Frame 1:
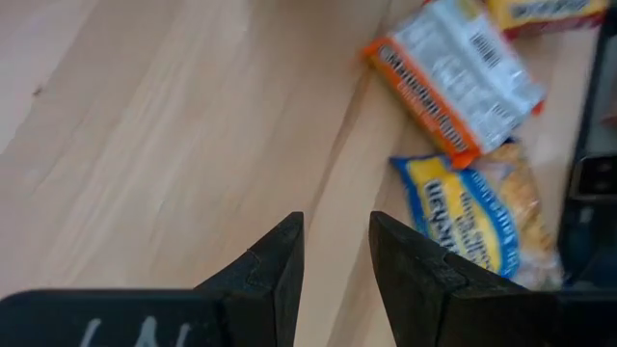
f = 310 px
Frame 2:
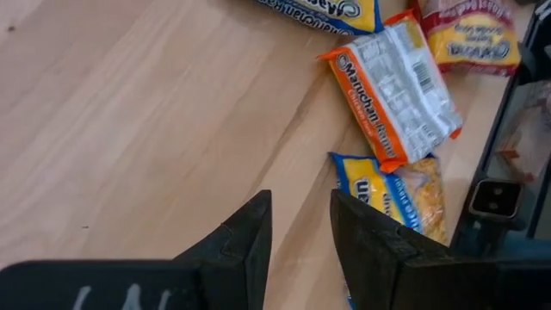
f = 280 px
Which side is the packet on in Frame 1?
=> Right.
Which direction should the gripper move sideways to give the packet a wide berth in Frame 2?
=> Left.
